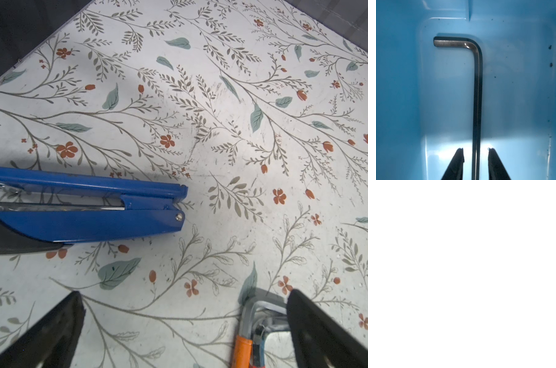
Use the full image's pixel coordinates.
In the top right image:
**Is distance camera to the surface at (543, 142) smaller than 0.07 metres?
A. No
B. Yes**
A

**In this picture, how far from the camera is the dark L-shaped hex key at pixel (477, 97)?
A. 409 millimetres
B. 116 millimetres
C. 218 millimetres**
B

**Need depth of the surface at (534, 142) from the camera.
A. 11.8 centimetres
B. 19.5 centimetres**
A

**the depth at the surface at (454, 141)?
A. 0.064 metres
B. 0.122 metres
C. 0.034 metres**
B

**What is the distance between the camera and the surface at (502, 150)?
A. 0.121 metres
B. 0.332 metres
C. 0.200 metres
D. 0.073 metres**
A

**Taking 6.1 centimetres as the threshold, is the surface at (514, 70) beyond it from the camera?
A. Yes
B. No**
A

